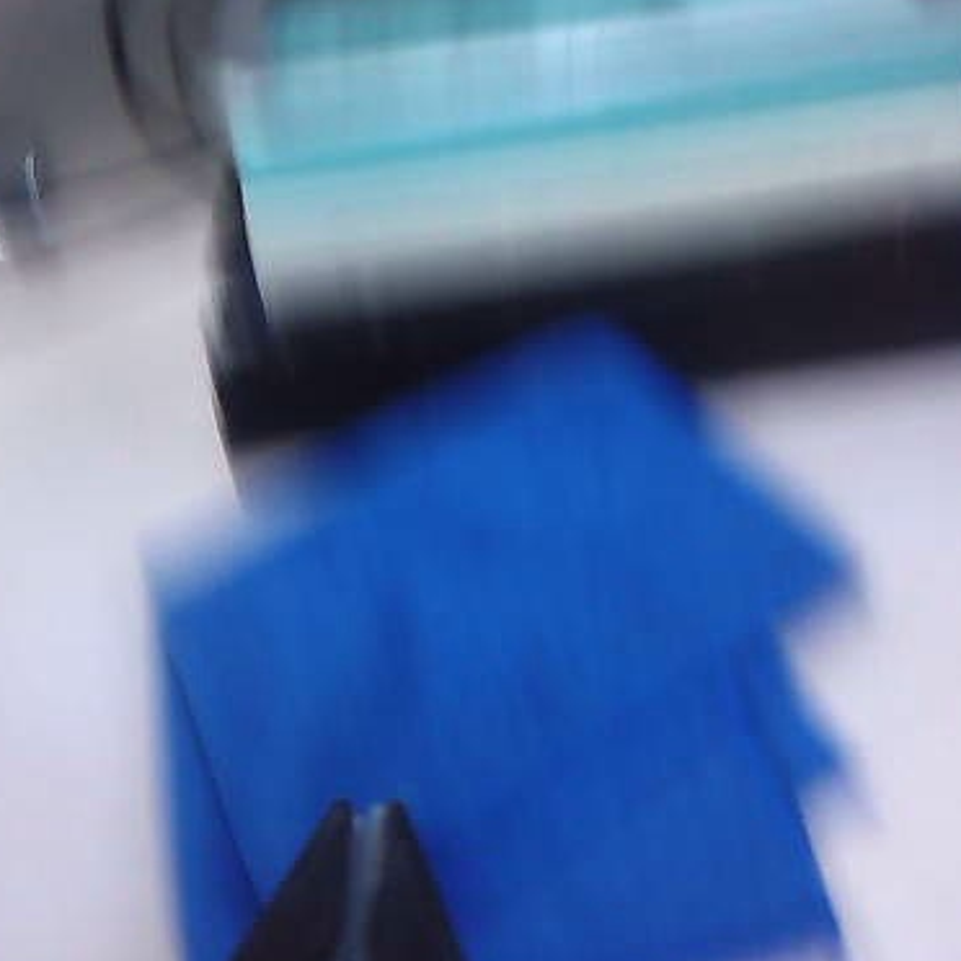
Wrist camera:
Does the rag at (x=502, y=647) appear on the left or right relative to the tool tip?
I'd say right.

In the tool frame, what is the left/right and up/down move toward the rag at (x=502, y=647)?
Go 1.3cm right and 14.8cm down.

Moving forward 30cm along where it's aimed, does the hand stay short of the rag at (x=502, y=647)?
Nope

